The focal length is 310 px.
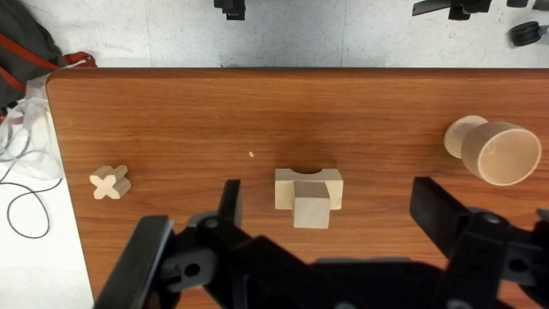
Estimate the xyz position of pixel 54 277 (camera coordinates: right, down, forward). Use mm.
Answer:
(-918, 506, 1313)

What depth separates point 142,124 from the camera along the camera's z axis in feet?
0.972

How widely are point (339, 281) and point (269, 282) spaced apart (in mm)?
18

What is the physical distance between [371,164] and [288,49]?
0.758 metres

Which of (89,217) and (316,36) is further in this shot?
(316,36)

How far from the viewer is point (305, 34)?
3.140ft

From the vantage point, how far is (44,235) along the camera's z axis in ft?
4.087

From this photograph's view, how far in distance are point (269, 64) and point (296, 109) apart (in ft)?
2.481

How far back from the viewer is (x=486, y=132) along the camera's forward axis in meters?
0.229

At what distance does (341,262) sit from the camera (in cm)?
9.7

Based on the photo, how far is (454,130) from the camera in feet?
0.870

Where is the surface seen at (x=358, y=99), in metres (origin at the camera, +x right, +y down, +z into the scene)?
(0.075, -0.050, 0.282)

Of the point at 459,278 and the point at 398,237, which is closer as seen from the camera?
the point at 459,278

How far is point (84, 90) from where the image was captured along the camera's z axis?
288 millimetres

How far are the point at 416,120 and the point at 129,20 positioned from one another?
1002mm

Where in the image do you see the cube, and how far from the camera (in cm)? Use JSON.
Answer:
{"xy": [311, 210], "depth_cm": 24.9}

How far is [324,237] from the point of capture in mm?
331

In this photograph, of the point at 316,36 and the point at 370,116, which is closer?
the point at 370,116
